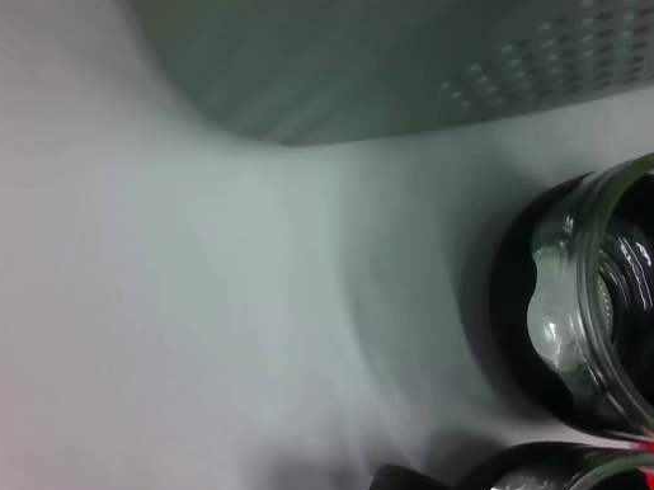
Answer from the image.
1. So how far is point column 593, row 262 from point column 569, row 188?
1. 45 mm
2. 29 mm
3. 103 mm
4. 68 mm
2.
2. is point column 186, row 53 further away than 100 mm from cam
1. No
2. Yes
2.
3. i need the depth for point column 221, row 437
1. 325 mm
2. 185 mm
2.
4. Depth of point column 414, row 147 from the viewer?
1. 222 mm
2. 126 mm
1.
